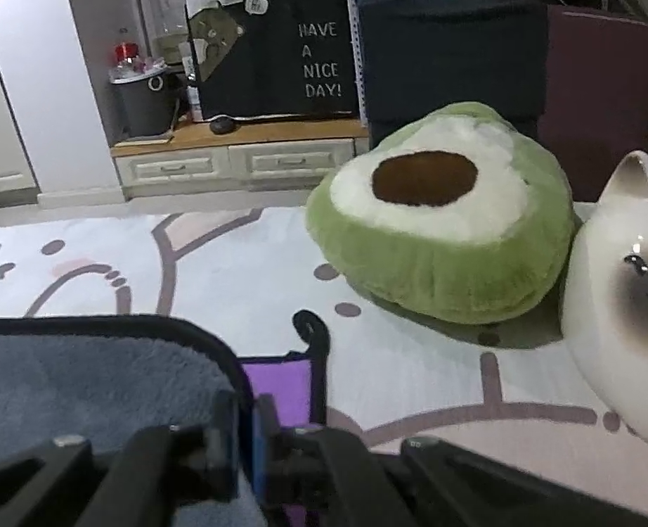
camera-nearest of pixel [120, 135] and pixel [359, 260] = pixel [359, 260]
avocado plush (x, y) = [448, 212]
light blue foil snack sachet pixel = not visible
